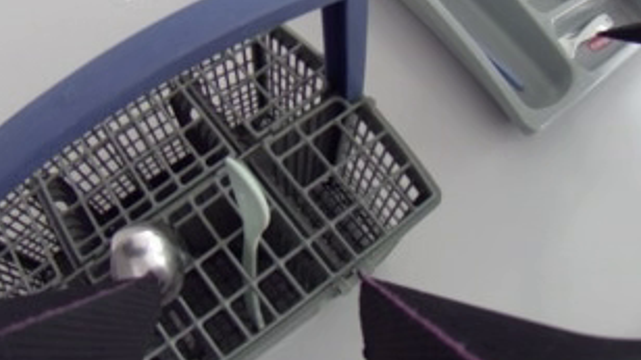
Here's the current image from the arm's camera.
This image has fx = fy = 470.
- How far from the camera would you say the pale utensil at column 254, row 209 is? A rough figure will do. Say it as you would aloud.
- one hundred seventy-nine millimetres
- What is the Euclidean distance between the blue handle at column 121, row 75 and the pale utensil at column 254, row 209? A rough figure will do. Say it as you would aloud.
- seventy-nine millimetres
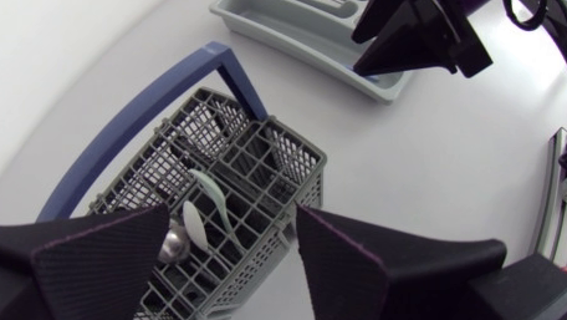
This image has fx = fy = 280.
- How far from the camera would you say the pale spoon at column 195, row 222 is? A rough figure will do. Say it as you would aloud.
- one hundred seventy-two millimetres
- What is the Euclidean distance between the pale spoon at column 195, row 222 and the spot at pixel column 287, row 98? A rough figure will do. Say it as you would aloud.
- two hundred sixty-three millimetres
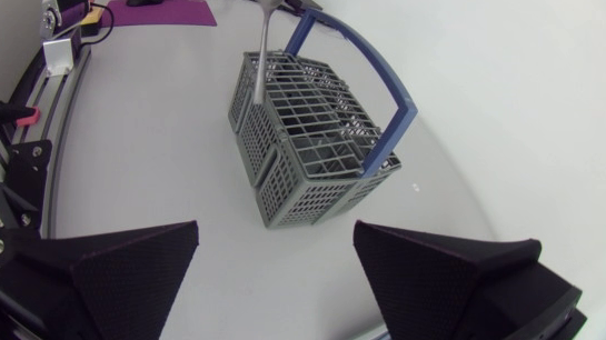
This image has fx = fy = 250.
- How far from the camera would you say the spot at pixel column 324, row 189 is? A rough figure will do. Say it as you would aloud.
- two hundred fifty-one millimetres
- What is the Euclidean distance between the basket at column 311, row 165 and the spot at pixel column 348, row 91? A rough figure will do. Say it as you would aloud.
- one hundred eighty-one millimetres
